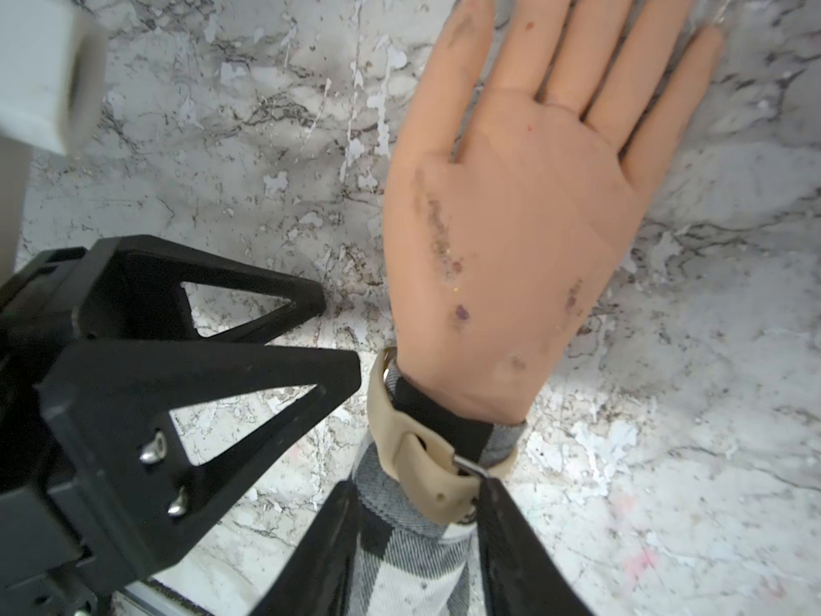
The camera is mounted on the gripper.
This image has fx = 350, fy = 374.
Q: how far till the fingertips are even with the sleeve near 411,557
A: 0.5 cm
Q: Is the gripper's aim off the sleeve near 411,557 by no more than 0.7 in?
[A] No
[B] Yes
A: [A] No
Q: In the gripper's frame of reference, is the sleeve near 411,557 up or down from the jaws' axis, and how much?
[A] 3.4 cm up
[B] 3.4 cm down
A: [B] 3.4 cm down
